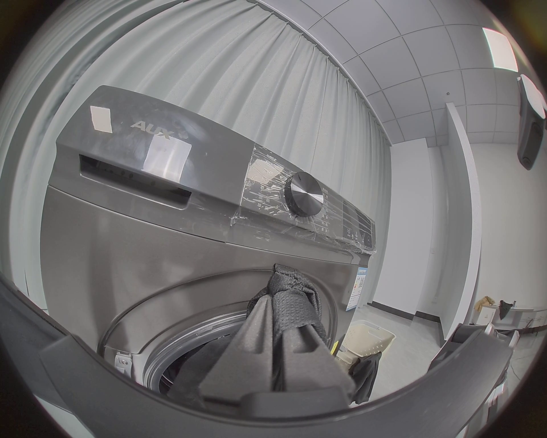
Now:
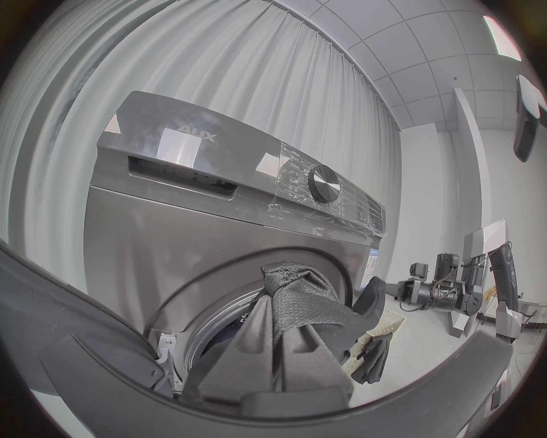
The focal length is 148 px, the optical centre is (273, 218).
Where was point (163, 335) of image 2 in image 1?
[119, 355]
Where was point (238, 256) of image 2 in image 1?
[195, 276]
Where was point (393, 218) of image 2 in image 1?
[382, 231]
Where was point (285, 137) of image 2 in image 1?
[275, 146]
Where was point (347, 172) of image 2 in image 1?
[336, 186]
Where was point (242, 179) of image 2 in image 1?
[199, 186]
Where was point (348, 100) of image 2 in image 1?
[341, 113]
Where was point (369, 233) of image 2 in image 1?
[357, 250]
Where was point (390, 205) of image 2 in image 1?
[379, 220]
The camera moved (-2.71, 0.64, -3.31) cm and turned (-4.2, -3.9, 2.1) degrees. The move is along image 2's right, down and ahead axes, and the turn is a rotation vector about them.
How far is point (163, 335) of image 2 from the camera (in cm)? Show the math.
Same point in image 1: (119, 355)
Lens distortion: too large to triangulate
Estimated depth ≈ 14.4 cm
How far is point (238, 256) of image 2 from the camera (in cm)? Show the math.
Same point in image 1: (195, 276)
Lens distortion: too large to triangulate
Estimated depth ≈ 18.7 cm
